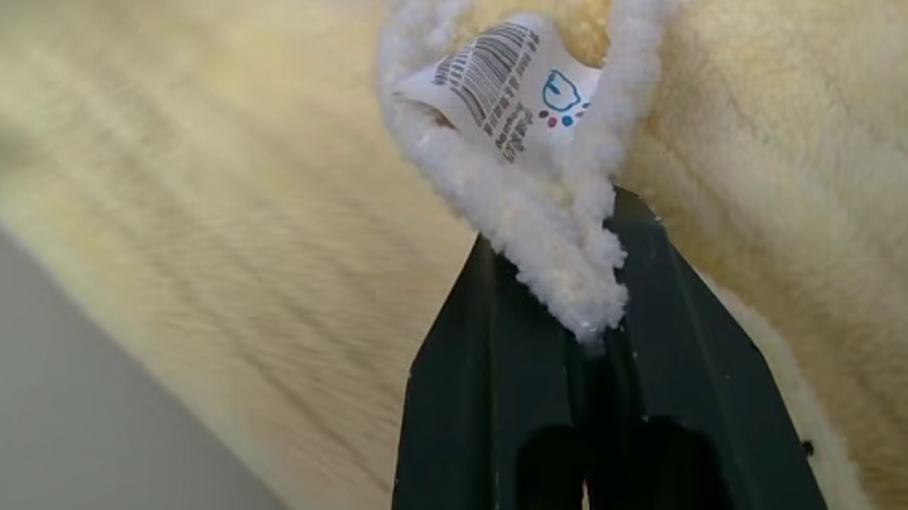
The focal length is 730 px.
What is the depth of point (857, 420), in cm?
8.6
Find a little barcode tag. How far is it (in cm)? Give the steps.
Location: (512, 91)
Opposite edges: (460, 48), (576, 124)
Apparent size = sqrt((576 - 460)**2 + (124 - 48)**2) = 139 px
Actual size ~ 1.7 cm
Distance = focal length * actual size / apparent size = 730 * 1.7 / 139 = 8.9 cm
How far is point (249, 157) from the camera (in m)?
0.163
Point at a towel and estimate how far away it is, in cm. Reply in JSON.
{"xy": [838, 100], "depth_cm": 9.8}
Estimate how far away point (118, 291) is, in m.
0.153
